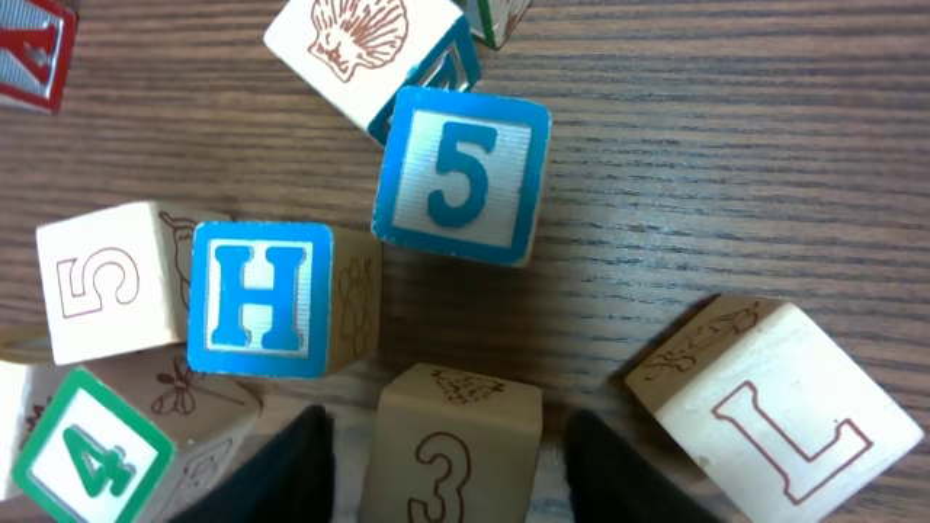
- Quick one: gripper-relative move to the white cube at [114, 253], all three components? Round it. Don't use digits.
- seven centimetres to the left, three centimetres up and two centimetres forward
